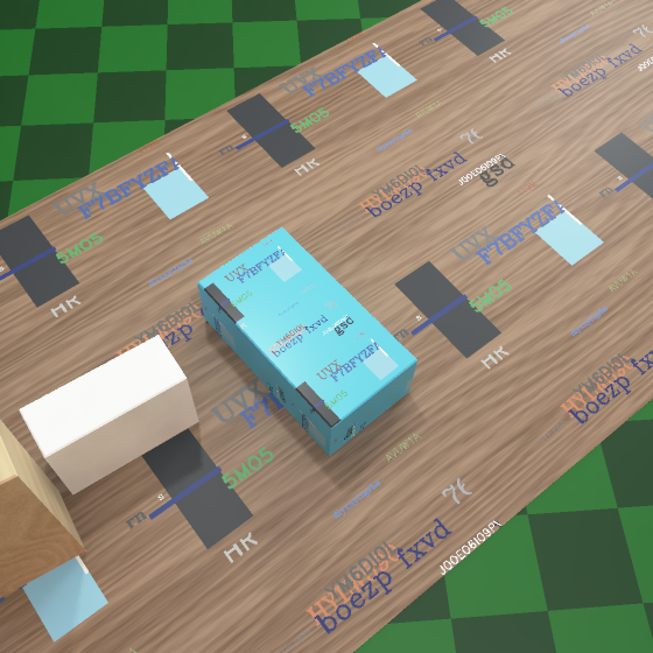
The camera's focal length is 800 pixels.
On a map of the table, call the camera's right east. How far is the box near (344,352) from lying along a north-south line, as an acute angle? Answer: ~43 deg
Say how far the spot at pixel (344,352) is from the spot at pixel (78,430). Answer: ~13.1 centimeters
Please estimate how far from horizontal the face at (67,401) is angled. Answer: ~0 deg
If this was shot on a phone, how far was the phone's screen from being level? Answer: ~30 deg
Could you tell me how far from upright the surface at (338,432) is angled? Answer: ~0 deg
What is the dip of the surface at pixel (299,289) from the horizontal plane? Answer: ~0 deg
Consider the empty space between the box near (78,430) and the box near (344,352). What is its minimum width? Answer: ~3.6 centimeters
